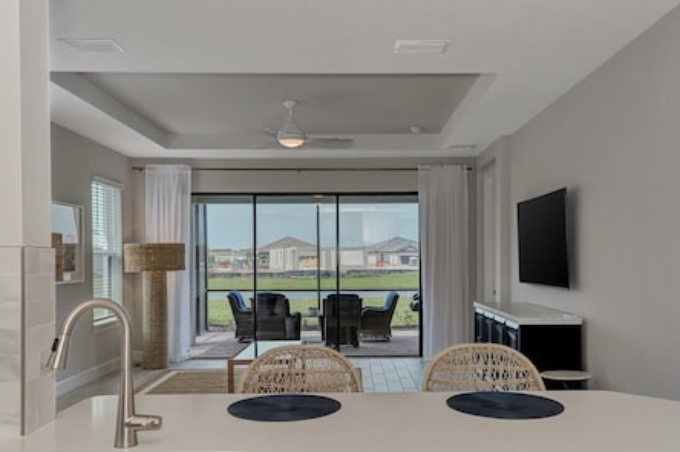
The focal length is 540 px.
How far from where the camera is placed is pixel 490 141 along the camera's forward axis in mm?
5924

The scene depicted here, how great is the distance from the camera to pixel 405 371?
619cm

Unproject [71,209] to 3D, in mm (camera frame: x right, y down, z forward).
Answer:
(-2637, -157, 5417)

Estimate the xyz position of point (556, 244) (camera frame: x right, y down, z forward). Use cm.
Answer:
(170, 15, 418)

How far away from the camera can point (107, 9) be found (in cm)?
282

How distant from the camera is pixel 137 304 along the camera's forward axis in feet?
22.4

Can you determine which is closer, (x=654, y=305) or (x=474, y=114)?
(x=654, y=305)

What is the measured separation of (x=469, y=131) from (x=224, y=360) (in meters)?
4.09

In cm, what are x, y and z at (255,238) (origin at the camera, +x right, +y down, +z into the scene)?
(-111, 17, 714)

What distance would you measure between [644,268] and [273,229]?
490 centimetres

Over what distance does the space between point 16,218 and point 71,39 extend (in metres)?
2.06

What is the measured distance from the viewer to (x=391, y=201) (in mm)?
7146

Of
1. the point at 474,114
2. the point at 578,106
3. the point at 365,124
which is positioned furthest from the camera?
the point at 365,124

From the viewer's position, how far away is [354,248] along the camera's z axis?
711cm

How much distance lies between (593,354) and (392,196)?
3859mm

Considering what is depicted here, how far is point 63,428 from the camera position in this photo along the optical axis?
150 cm

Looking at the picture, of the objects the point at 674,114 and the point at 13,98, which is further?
the point at 674,114

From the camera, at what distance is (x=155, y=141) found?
6069 millimetres

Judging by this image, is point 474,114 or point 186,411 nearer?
point 186,411

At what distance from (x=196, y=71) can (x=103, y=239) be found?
333 cm

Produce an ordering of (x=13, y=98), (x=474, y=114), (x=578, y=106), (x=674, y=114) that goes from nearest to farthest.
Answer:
(x=13, y=98)
(x=674, y=114)
(x=578, y=106)
(x=474, y=114)

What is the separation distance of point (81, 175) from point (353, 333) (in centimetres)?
371

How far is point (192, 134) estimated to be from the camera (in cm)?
651
